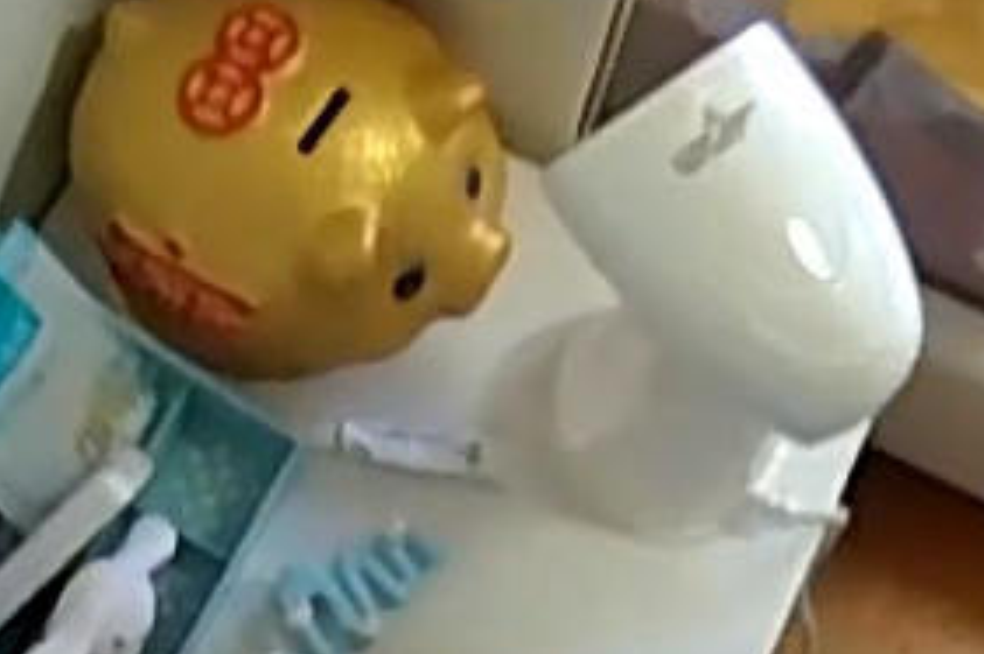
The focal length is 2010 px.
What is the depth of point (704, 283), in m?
0.772
